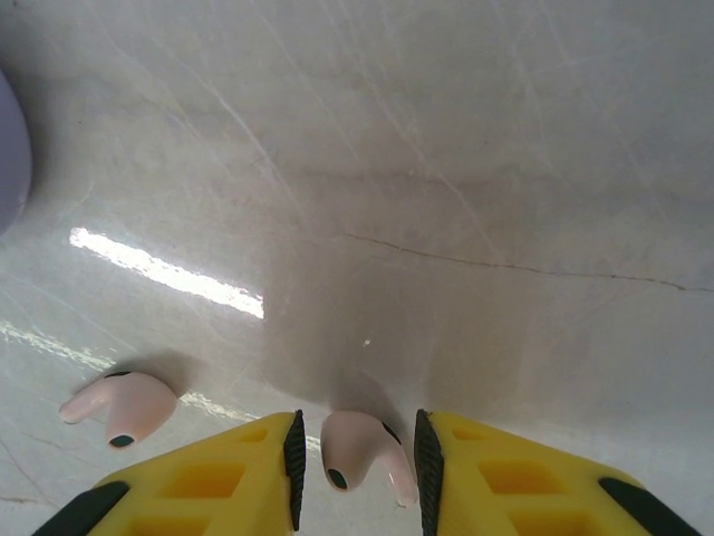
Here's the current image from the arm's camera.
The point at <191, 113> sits 3.0 in from the camera.
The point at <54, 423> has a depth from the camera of 4.6 in.
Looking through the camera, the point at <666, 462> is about 3.8 in away.
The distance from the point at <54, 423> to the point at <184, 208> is 3.1 in.
